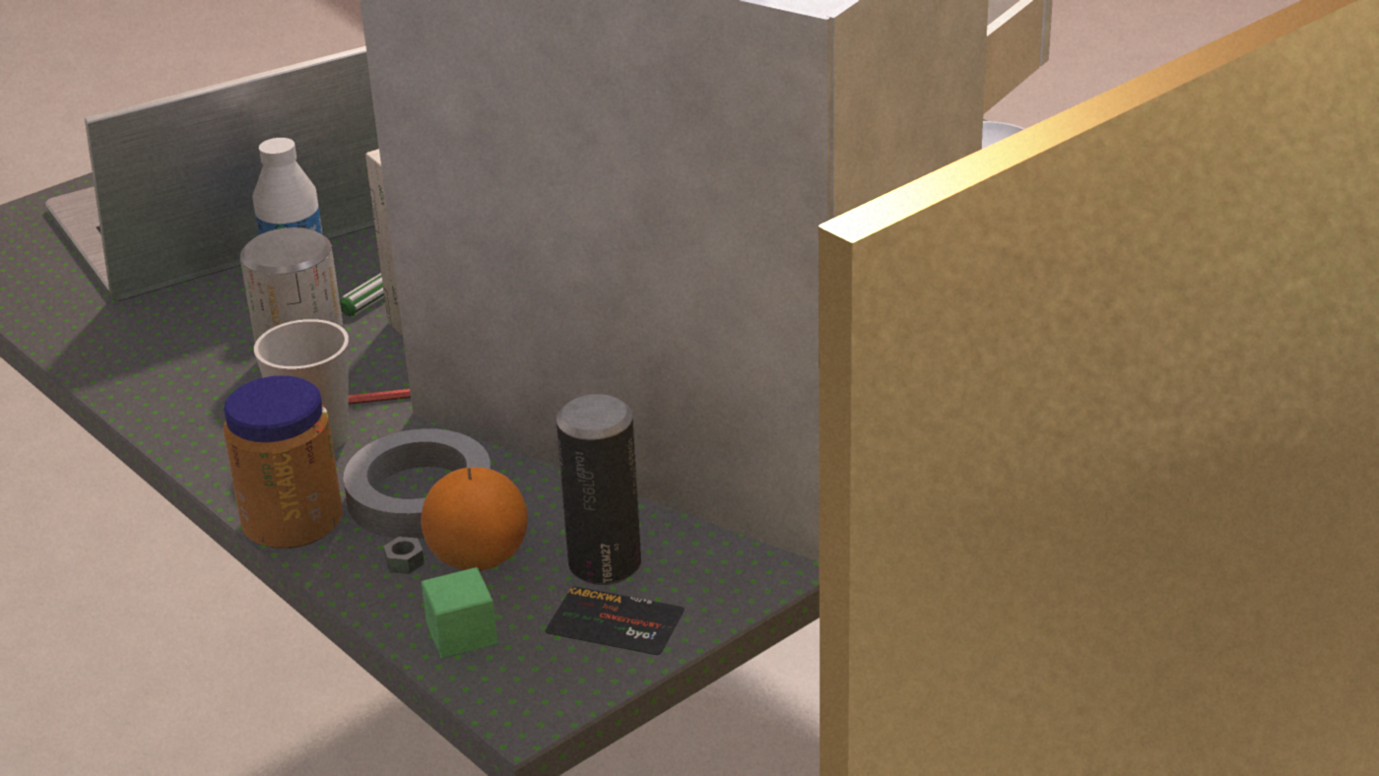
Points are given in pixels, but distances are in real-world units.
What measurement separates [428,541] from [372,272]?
1.523ft

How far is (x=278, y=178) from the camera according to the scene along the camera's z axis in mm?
1780

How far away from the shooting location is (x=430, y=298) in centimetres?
161.5

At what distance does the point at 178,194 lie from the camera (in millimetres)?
1822

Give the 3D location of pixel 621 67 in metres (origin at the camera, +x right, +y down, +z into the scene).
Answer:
(-0.046, -0.213, 1.394)

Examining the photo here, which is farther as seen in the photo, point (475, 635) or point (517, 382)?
point (517, 382)

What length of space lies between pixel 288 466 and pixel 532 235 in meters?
0.24

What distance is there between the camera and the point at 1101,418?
1.04 metres

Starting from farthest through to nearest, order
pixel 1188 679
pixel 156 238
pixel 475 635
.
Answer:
pixel 156 238 > pixel 475 635 > pixel 1188 679

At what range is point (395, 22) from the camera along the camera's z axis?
1.49 metres

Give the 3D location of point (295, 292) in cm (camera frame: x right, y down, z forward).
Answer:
(-31.9, -7.7, 169.5)

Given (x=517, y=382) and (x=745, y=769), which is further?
(x=745, y=769)

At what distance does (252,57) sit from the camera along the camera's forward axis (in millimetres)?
4224

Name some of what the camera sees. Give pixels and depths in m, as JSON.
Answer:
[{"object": "nut", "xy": [404, 555], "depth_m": 1.516}, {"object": "card", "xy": [615, 620], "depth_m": 1.465}]

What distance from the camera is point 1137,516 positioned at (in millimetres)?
1109

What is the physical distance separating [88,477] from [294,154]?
53.59 inches

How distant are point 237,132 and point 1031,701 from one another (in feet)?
3.23

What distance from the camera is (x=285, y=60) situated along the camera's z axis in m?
4.21
